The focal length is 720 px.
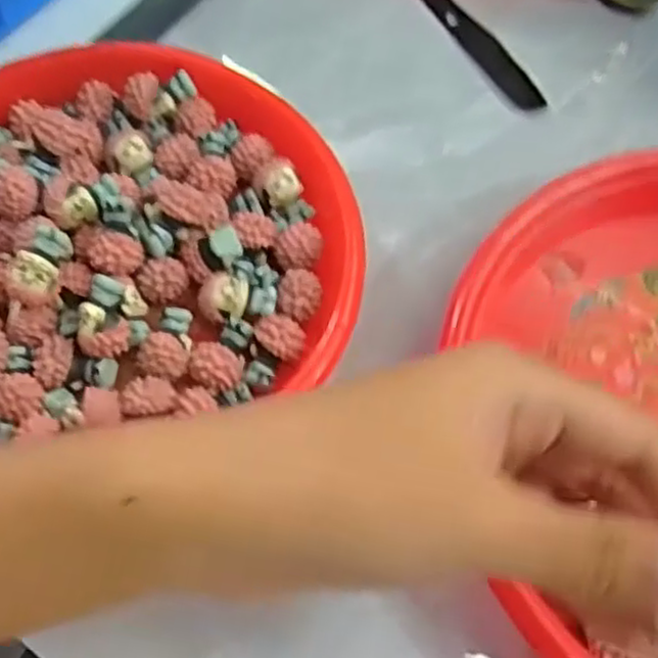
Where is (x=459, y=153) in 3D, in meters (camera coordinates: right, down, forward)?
(0.059, -0.081, 0.343)

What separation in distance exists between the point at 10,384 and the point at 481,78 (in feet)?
0.851

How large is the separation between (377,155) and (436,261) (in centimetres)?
6.1

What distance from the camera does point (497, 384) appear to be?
6.58 inches

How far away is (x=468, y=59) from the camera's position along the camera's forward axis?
364mm

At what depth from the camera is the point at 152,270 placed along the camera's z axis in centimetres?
27.6

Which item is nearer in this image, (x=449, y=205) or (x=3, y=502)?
(x=3, y=502)

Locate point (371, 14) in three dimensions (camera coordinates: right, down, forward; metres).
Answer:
(0.020, -0.157, 0.371)

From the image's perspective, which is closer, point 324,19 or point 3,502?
point 3,502

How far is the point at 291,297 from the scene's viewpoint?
27.7 centimetres

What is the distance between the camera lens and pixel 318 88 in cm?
35.0

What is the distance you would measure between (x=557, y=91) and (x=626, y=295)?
0.363ft

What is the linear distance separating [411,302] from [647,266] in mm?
102

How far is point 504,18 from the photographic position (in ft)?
1.246

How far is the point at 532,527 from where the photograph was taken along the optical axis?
0.501ft

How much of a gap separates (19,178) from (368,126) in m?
0.160

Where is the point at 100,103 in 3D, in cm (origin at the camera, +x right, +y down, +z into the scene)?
(-10.0, -9.8, 31.0)

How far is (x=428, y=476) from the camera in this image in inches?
5.87

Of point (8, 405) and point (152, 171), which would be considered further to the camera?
point (152, 171)

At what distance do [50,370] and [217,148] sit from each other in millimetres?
119

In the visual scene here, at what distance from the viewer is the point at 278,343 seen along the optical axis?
26.7 centimetres

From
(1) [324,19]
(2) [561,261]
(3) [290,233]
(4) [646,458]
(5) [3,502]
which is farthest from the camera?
(1) [324,19]

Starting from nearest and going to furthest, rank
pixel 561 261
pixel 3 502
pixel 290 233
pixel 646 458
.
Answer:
1. pixel 3 502
2. pixel 646 458
3. pixel 290 233
4. pixel 561 261
